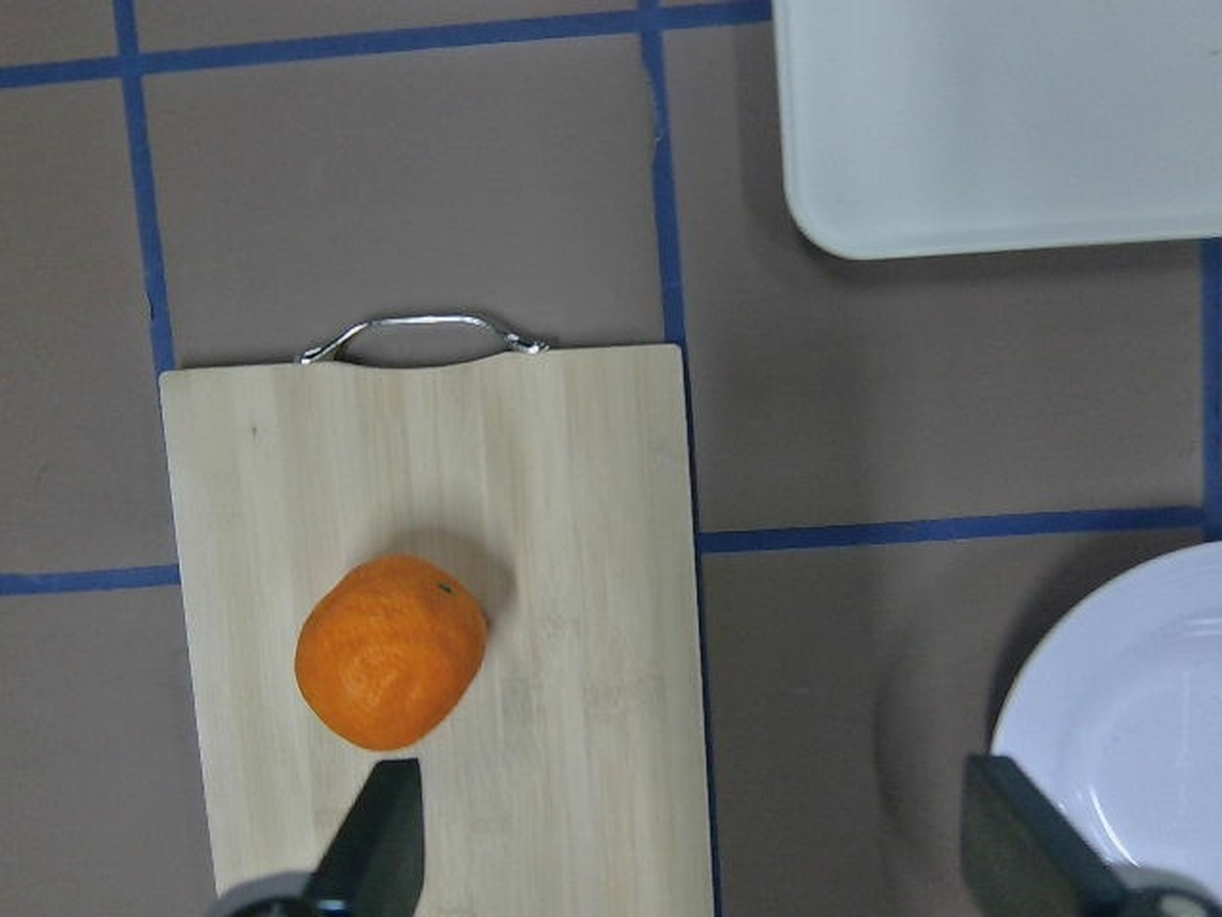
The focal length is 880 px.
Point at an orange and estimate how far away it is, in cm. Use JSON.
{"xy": [392, 640], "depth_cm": 31.7}
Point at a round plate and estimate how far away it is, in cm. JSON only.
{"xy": [1110, 721], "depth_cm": 35.9}
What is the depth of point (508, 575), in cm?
36.5
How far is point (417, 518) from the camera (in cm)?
36.4
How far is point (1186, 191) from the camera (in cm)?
33.9
